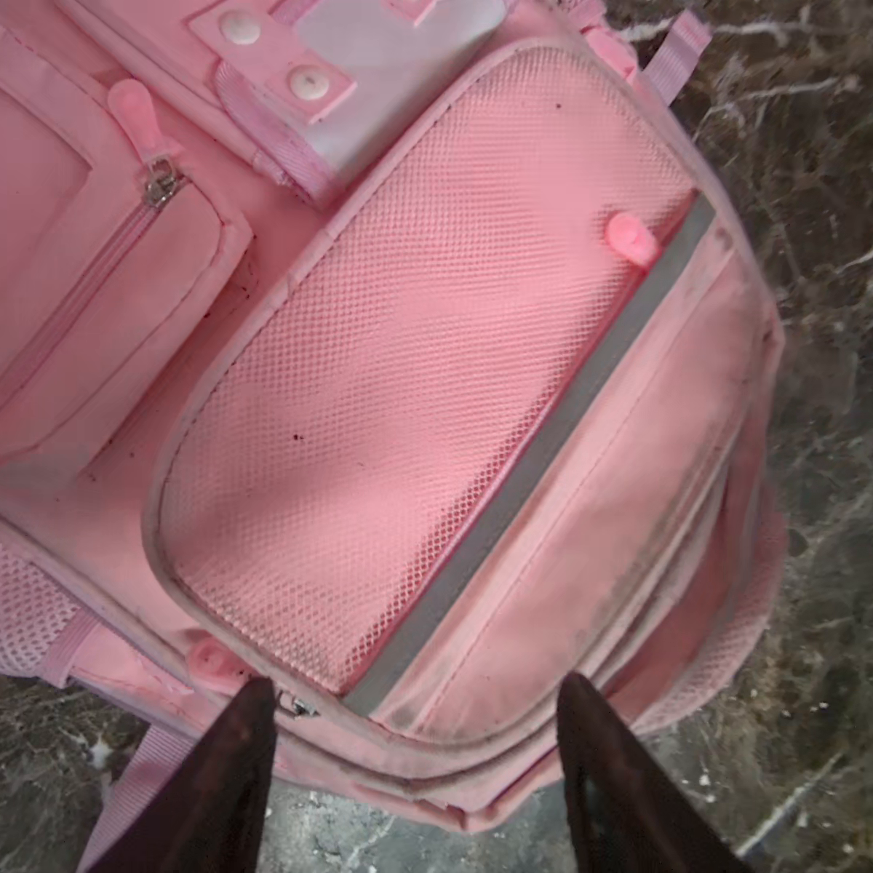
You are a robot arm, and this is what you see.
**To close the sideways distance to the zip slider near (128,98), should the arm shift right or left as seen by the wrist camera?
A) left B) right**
A) left

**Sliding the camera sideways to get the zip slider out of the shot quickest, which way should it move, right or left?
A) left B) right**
B) right

